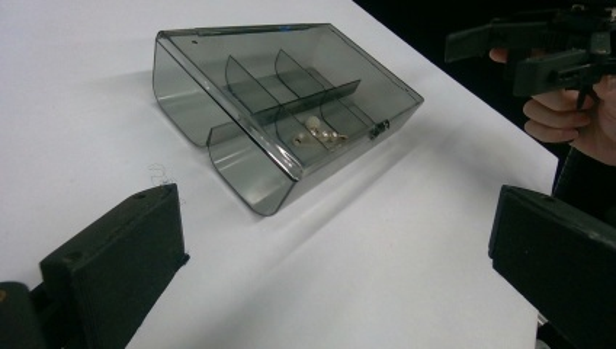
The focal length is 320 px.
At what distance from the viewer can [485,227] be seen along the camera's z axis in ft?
0.944

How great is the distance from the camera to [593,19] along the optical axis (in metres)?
0.239

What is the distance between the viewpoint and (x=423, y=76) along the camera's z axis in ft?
1.546

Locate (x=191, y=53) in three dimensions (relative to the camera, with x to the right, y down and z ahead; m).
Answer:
(-0.079, -0.082, 0.212)

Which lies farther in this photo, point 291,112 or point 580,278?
point 291,112

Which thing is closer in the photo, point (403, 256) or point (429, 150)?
point (403, 256)

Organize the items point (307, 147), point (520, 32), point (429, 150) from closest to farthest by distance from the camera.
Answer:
point (307, 147)
point (520, 32)
point (429, 150)

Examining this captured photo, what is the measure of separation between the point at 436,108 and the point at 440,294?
0.900 feet

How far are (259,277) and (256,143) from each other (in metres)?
0.071

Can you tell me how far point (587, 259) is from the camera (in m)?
0.063

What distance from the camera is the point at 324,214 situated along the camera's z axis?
0.710 ft

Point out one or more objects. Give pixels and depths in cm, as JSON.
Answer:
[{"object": "small latch", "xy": [378, 131], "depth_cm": 23.1}]

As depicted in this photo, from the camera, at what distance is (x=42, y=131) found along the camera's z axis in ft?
0.555

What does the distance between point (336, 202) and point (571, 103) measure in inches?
8.71

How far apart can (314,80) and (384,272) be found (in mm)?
203

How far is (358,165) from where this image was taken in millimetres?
267

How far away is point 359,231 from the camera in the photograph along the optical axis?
220mm

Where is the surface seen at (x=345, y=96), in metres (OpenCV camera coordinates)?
(0.036, -0.076, 0.308)
